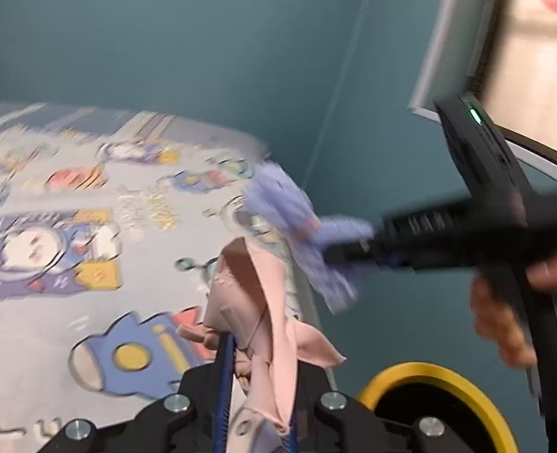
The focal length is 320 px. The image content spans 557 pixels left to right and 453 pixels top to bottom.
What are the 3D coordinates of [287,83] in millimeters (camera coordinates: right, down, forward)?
(61, -762, 1595)

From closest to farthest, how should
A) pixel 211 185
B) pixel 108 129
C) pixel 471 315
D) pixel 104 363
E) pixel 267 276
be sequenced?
pixel 267 276, pixel 104 363, pixel 471 315, pixel 211 185, pixel 108 129

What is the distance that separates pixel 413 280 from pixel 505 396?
0.39 m

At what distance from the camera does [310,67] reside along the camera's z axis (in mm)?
1566

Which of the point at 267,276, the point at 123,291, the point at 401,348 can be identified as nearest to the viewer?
the point at 267,276

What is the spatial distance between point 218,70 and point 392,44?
2.874ft

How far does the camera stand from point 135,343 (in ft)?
1.16

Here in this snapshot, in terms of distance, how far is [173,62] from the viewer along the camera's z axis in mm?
1466

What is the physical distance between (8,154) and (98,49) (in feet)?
3.24

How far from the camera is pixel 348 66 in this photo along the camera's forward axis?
1539 millimetres

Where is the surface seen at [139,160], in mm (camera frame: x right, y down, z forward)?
(-402, -203, 874)

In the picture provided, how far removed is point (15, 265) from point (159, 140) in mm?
809

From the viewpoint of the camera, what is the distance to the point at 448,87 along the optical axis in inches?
34.24

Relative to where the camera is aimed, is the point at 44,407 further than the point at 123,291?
No

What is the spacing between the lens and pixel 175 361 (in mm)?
349

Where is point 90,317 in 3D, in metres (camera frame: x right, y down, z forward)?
(-0.249, 0.116, 0.362)

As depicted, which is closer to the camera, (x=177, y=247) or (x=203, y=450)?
(x=203, y=450)

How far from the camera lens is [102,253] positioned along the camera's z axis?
480mm

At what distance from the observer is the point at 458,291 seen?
1.963 ft

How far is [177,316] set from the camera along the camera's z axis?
0.42m

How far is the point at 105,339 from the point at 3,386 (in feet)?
0.49

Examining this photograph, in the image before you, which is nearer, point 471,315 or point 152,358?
point 152,358

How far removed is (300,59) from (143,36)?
2.743 ft
